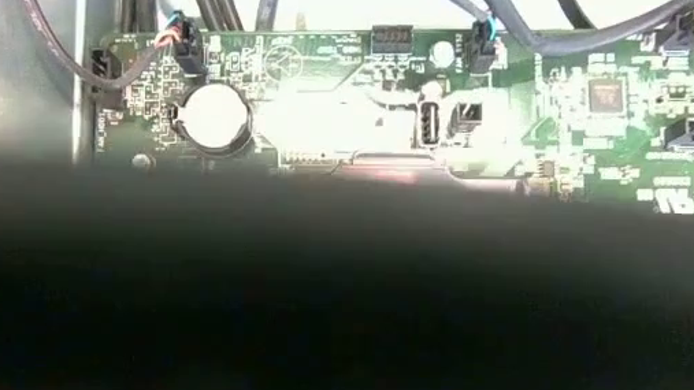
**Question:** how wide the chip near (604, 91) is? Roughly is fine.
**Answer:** 11 millimeters

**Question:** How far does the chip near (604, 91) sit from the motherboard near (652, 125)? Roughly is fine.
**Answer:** 18 millimeters

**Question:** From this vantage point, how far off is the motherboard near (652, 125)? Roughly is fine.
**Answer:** 170 millimeters

